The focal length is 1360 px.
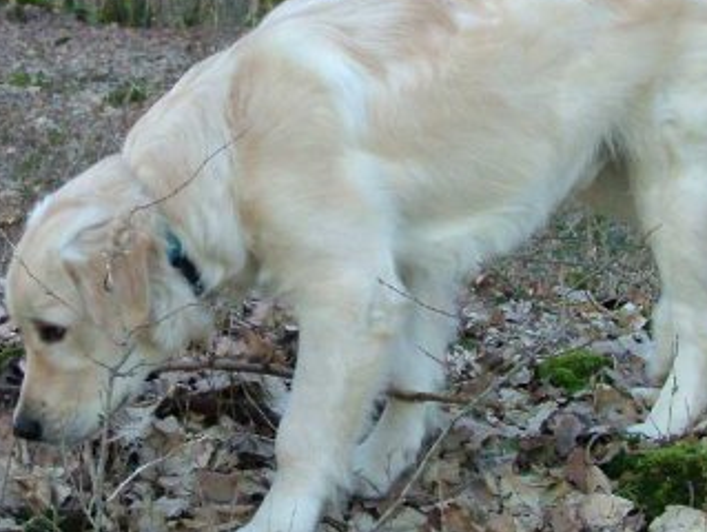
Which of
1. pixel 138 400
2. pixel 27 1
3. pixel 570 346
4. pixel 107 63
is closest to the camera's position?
pixel 138 400

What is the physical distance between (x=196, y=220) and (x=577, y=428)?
61.3 inches

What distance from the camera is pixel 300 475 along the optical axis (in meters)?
4.03

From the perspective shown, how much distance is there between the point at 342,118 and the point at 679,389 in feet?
5.45

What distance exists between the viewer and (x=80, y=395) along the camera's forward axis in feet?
13.1

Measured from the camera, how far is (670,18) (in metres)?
4.67

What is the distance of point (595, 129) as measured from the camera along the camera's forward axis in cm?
466

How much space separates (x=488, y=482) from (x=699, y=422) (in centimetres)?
91

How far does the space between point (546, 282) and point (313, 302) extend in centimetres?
275

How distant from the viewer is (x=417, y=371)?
15.3ft

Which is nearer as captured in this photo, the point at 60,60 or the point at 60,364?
the point at 60,364

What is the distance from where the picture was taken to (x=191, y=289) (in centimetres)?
412

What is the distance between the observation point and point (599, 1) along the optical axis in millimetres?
4553

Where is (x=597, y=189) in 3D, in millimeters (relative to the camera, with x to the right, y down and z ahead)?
(939, -294, 5196)

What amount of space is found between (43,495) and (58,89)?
37.2ft

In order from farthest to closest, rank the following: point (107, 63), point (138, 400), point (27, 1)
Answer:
point (27, 1)
point (107, 63)
point (138, 400)

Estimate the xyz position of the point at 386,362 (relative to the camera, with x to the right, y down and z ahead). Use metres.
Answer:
(0.10, 0.30, 4.19)

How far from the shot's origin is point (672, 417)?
4747mm

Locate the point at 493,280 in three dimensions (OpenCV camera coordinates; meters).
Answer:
(0.68, 0.07, 6.60)

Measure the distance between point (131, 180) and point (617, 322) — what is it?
2.85 m

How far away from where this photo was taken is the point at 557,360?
528 cm

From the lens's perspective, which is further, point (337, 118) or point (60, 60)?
point (60, 60)

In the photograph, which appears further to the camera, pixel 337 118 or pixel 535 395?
pixel 535 395
